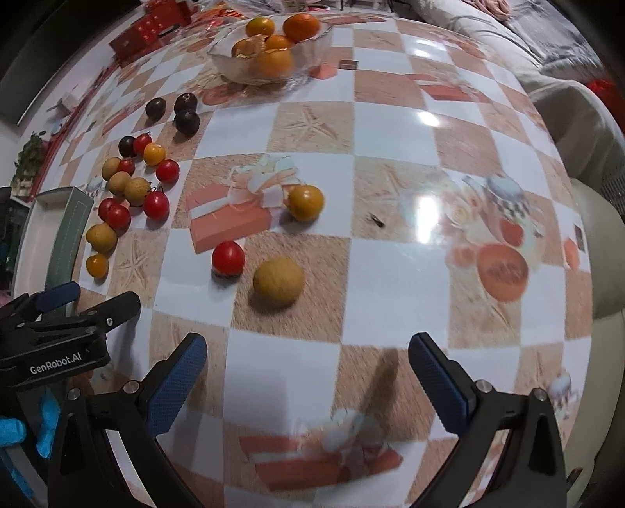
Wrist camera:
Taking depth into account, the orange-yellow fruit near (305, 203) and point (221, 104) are 162 mm apart.
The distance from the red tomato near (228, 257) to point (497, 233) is 185 mm.
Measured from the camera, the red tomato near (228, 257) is 134 mm away.
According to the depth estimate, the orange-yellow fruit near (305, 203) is 134 mm from the camera.
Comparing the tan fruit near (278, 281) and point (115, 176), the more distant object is point (115, 176).
